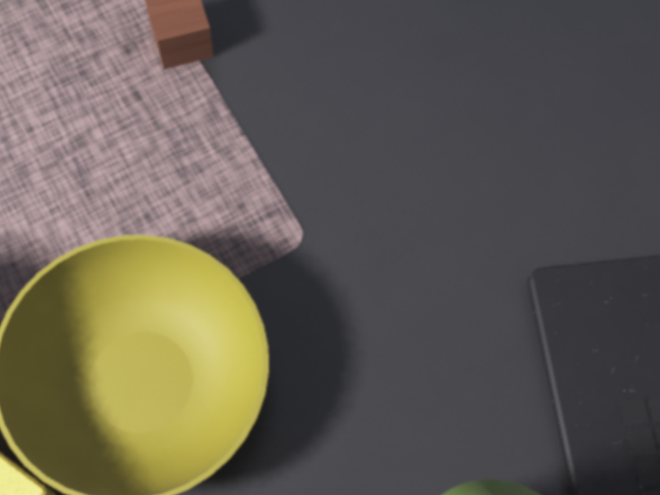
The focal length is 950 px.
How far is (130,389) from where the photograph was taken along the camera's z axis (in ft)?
1.989

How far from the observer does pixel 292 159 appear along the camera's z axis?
67.6 centimetres

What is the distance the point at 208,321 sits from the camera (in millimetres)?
615

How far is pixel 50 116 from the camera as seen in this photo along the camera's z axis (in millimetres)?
678

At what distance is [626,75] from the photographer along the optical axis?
0.713m

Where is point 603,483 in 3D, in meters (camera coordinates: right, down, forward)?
(0.170, 0.146, 0.592)

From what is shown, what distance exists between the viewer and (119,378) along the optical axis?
60.8 centimetres

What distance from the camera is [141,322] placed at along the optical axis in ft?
2.039

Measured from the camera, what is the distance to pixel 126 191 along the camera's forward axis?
0.660m

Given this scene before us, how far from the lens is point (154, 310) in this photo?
62.3cm
